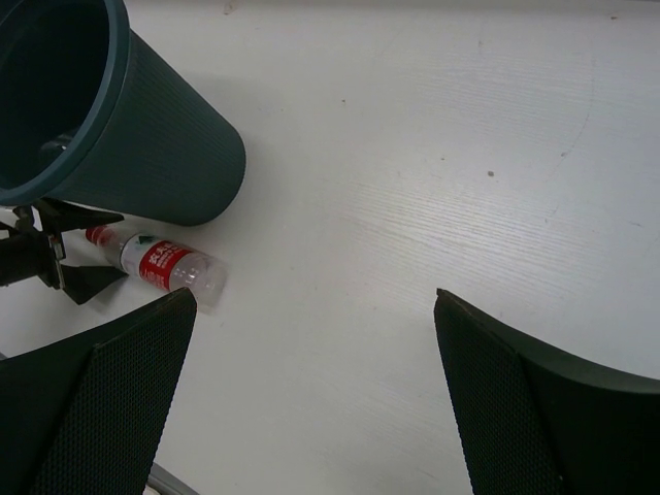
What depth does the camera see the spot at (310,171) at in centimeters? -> ~52 cm
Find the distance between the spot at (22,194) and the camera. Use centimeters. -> ~33 cm
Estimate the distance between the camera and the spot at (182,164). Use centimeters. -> ~44 cm
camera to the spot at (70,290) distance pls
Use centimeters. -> ~55 cm
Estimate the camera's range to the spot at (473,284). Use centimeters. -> ~43 cm
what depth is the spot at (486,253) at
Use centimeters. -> ~43 cm
